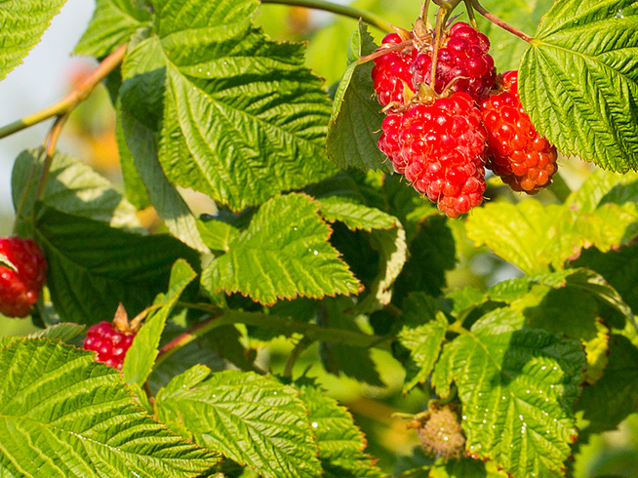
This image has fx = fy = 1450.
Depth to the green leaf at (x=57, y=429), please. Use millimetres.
Roughly 417 millimetres

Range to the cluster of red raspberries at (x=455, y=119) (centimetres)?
Roughly 38.8 centimetres

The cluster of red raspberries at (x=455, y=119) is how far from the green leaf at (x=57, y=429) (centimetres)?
Roughly 14.3 centimetres

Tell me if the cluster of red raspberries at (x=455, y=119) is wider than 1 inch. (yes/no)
Yes

